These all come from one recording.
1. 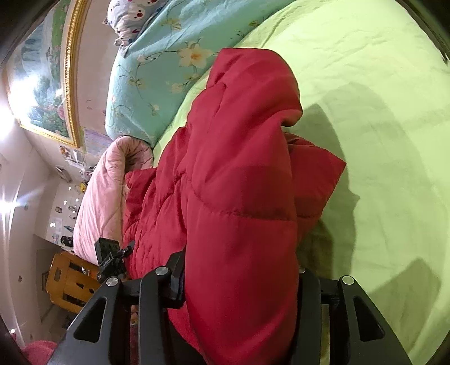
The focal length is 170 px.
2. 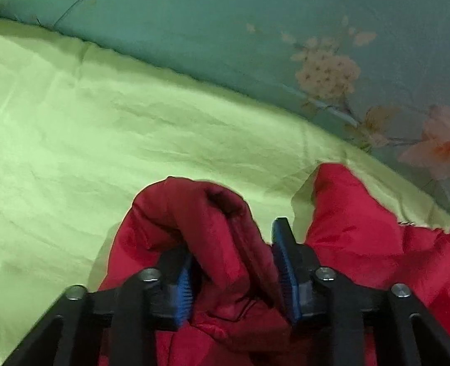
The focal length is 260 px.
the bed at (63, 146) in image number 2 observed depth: 0.158 meters
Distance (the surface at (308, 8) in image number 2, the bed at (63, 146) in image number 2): 0.190 meters
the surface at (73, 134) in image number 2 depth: 0.163 meters
